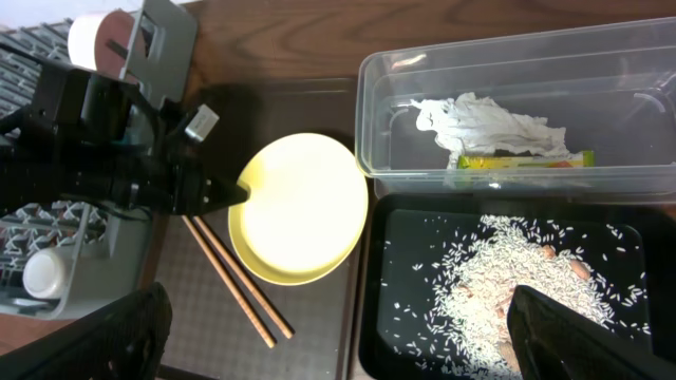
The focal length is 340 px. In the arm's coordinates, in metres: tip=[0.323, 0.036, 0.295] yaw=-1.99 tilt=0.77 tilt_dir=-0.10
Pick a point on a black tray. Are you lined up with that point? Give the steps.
Black tray: pixel (646, 226)
Spot straight below the gripper: (416, 299)
Error right in the picture ≈ 0.221 m
Error up in the picture ≈ 0.068 m
Picture right, in the arm's axes = (cos(yaw), sin(yaw)) = (cos(-1.99), sin(-1.99)) = (-0.407, -0.913)
Picture up, in the arm's axes = (-sin(yaw), cos(yaw)) = (0.913, -0.407)
Move = error right × picture right + error up × picture up = 0.221 × (-0.407, -0.913) + 0.068 × (0.913, -0.407) = (-0.028, -0.229) m
Goal = tip + move = (0.323, 0.036) + (-0.028, -0.229) = (0.295, -0.193) m
Length of the move = √((-0.028)² + (-0.229)²) = 0.231 m
Lined up (within 0.02 m)? 0.231 ≥ 0.02, so no
